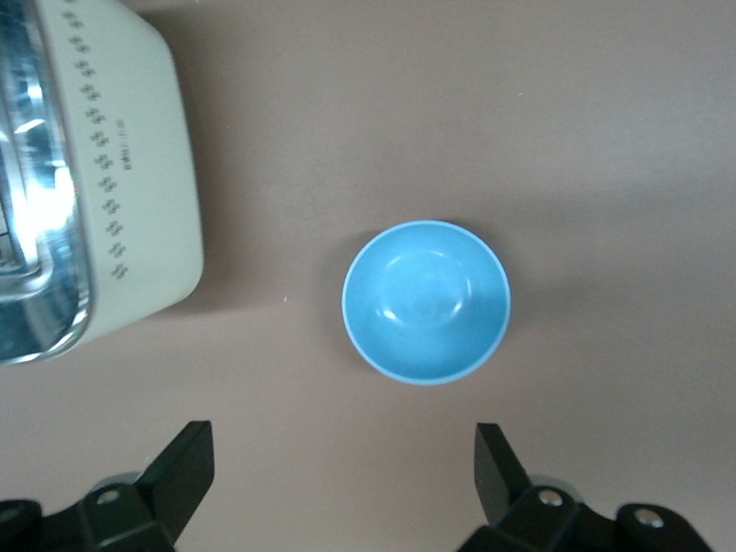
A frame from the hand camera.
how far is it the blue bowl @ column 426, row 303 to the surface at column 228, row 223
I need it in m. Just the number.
0.195

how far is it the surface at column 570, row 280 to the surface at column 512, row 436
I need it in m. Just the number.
0.161

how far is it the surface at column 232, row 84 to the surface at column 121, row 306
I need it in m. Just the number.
0.222

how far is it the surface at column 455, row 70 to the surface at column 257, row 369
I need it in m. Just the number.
0.328

